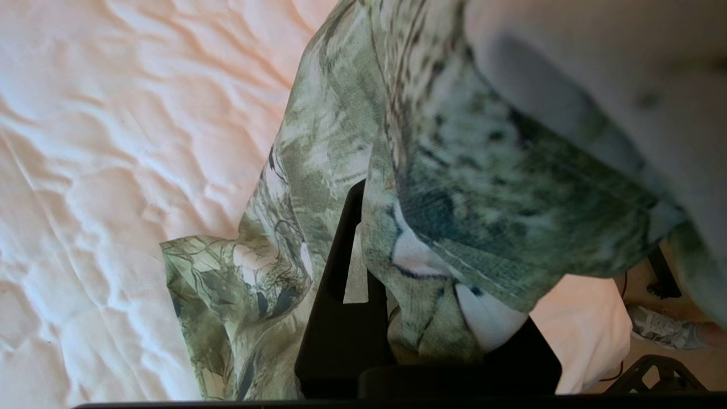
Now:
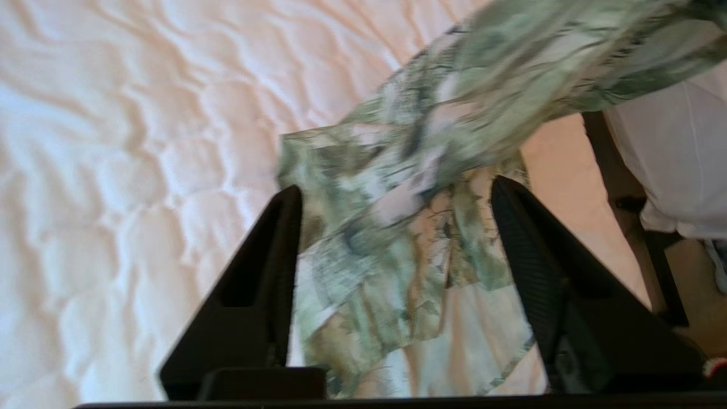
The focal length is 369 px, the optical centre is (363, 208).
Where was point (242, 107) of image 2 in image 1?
[121, 199]
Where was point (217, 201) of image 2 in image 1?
[104, 321]
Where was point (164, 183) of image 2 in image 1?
[35, 313]
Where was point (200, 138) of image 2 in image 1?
[71, 250]
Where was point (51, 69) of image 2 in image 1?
out of view
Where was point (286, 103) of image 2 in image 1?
[175, 184]
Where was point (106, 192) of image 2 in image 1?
out of view
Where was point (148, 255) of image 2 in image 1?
out of view
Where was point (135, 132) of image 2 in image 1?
out of view
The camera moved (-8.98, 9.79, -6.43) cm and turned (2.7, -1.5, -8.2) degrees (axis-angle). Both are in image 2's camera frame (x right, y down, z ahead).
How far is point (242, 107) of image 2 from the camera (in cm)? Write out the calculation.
Match in image 1: (121, 199)
Lens distortion: small
Corrected for the turn = (121, 199) rotated by (-2.7, 1.5, 8.2) degrees = (138, 183)
Disparity in x = 138 - 242 = -104 px
Pixels from centre = 138 - 363 = -225 px
Depth = (focal length * move right - pixels from centre * move ahead) / disparity = (369 * (-8.98) - (-225) * (-6.43)) / (-104) = (-3313.62 - 1446.75) / (-104) = -4760.37 / (-104) = 45.8 cm
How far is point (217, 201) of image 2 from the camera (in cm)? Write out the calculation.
Match in image 1: (104, 321)
Lens distortion: small
Corrected for the turn = (104, 321) rotated by (-2.7, 1.5, 8.2) degrees = (100, 300)
Disparity in x = 100 - 217 = -117 px
Pixels from centre = 100 - 363 = -263 px
Depth = (focal length * move right - pixels from centre * move ahead) / disparity = (369 * (-8.98) - (-263) * (-6.43)) / (-117) = (-3313.62 - 1691.09) / (-117) = -5004.71 / (-117) = 42.8 cm
